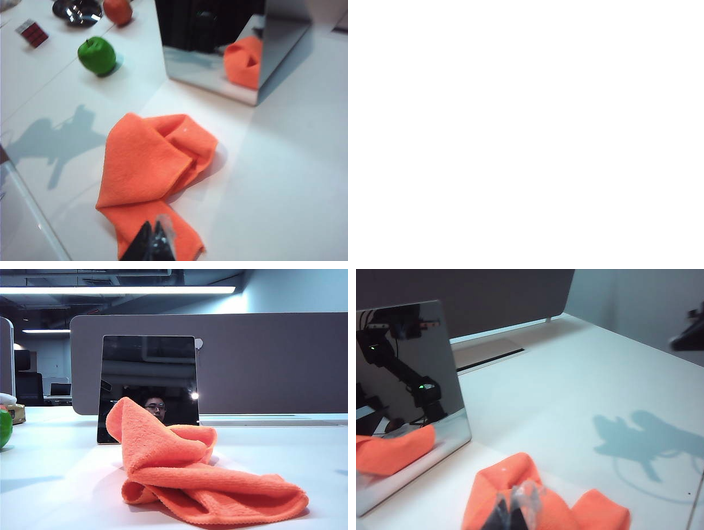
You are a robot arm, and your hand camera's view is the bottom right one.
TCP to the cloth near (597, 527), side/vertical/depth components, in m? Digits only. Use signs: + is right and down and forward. [0.091, 0.223, 0.158]
